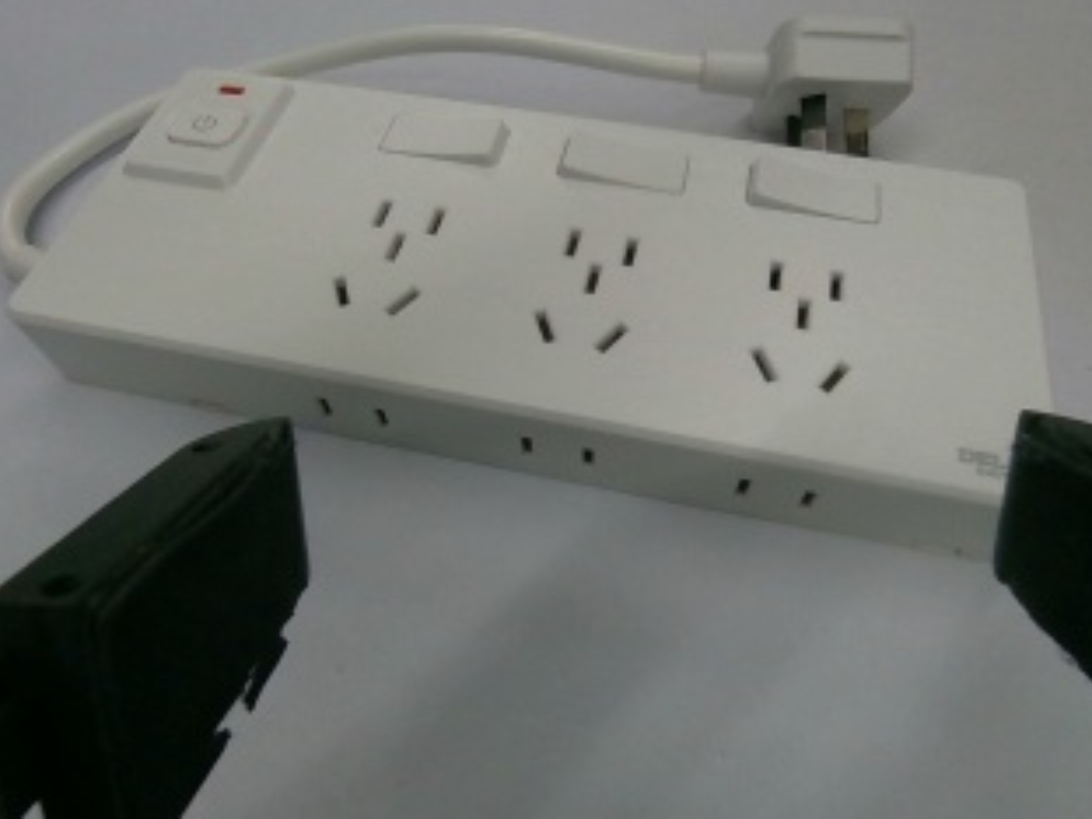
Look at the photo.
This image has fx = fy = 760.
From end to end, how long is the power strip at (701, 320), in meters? Best guess, 0.211 meters.
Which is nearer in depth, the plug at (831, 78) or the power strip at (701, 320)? Going with the power strip.
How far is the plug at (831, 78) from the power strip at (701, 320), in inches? Roughly 3.2 inches in a straight line.
